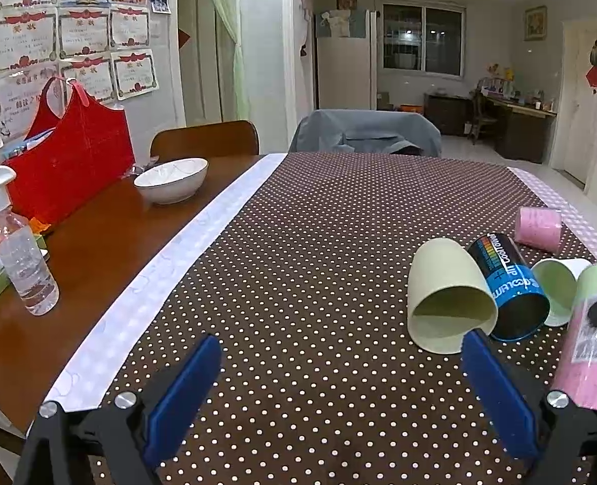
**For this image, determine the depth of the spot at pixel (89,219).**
0.59 meters

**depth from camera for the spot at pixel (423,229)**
0.44 meters

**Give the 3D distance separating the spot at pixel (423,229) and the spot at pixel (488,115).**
4.39 meters

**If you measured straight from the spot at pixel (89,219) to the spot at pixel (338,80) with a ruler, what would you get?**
3.57 meters

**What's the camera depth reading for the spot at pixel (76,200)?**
0.67 meters

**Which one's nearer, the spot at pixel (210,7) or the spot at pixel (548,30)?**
the spot at pixel (210,7)

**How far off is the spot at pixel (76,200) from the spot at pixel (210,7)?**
1.99 meters

